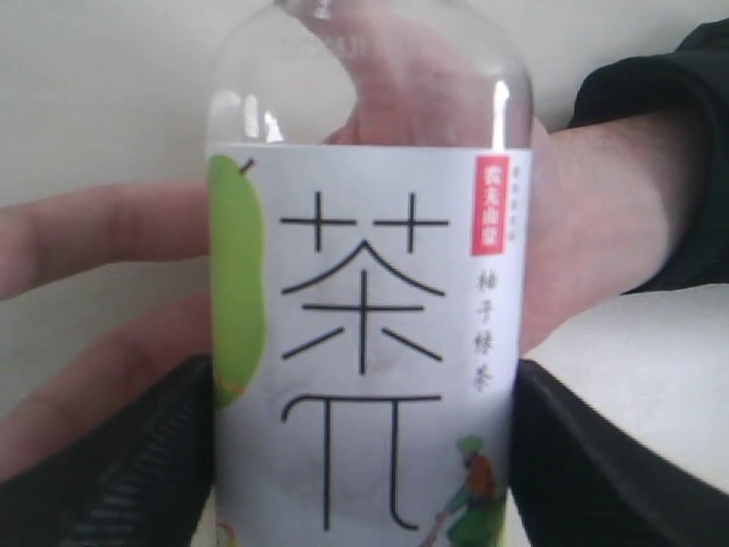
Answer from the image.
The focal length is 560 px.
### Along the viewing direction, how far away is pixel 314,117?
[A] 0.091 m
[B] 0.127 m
A

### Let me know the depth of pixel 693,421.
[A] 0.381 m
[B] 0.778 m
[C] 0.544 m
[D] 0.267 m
D

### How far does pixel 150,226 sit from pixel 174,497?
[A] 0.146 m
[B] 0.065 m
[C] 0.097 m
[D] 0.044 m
B

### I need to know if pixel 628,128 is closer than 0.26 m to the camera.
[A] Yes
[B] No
A

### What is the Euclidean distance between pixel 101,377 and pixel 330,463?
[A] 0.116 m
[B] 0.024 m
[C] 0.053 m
C

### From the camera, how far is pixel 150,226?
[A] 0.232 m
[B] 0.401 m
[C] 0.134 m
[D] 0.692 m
C

